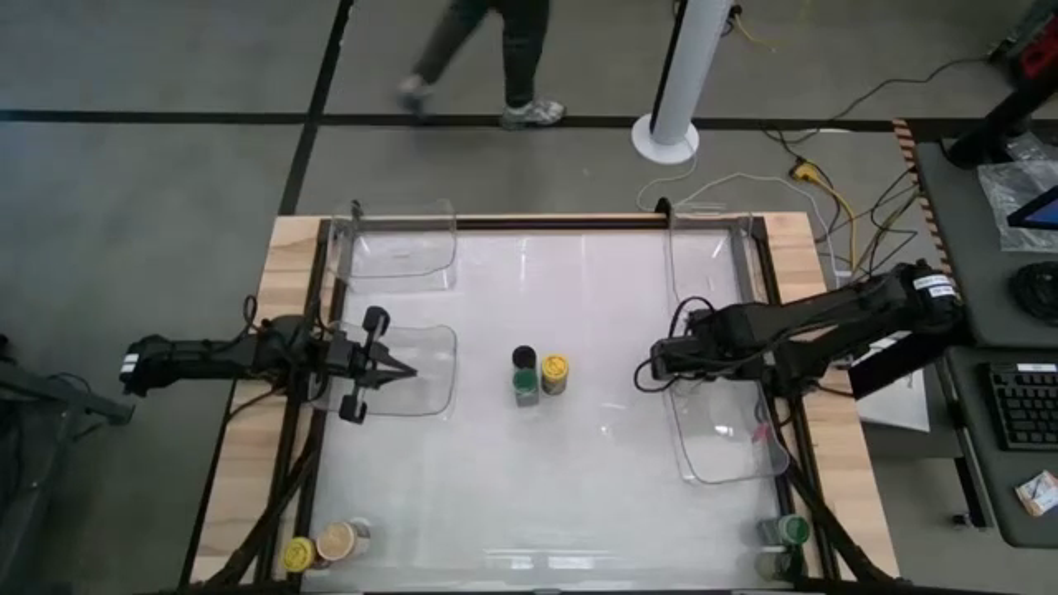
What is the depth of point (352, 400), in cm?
82.0
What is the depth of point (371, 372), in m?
0.84
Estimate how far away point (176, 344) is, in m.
0.86
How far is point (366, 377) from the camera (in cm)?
83.1
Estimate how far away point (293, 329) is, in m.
0.79
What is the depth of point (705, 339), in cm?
76.1
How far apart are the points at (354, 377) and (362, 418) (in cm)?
7.8
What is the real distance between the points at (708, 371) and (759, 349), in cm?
12.7
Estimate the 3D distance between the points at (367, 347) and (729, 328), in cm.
55.9
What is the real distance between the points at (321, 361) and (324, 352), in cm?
1.4
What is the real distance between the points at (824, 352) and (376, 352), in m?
0.72
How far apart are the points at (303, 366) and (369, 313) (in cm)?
13.7
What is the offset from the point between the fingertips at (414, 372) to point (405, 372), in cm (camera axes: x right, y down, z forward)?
-1.2, -0.1, -0.6
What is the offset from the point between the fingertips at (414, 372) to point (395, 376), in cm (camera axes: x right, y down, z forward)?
-2.7, 0.4, -0.9
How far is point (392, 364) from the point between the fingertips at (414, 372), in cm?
3.7
